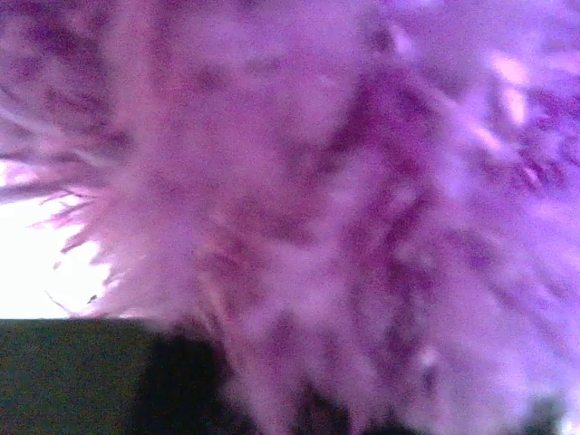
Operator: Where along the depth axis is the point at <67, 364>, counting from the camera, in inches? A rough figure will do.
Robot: Around 2 inches.
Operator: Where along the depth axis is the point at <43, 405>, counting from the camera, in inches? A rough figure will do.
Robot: Around 2 inches.
